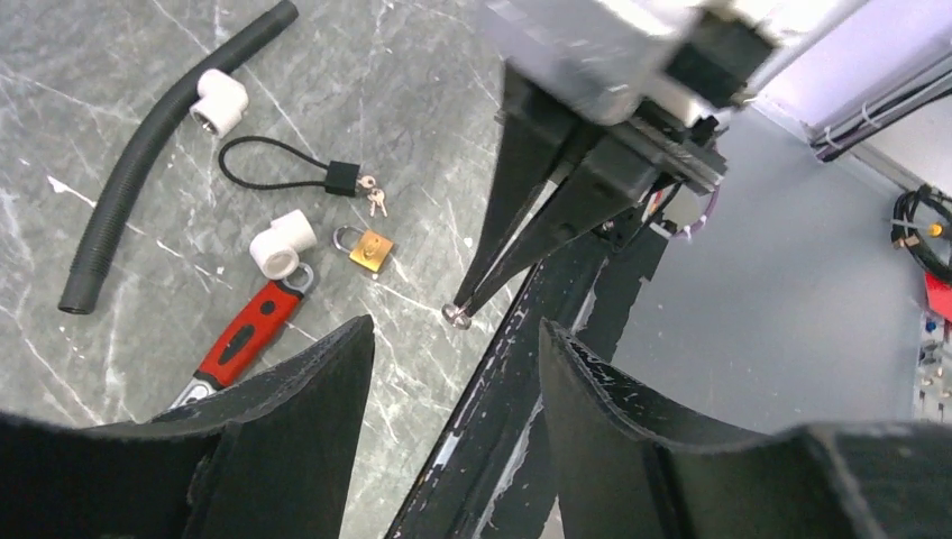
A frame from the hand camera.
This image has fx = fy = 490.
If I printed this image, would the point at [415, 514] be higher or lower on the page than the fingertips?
In the image, the point at [415, 514] appears lower than the fingertips.
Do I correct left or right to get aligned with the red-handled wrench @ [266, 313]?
Left, I think.
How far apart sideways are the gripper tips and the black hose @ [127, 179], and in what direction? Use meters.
Just about 0.314 m to the left.
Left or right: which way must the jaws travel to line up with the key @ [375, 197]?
Easy: left.
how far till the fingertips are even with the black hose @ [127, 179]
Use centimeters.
Still 25.9 cm.
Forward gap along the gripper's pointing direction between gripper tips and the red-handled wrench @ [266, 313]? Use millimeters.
165 mm along the approach axis.
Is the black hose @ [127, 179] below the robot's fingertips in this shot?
No.
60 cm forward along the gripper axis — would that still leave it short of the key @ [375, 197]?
No
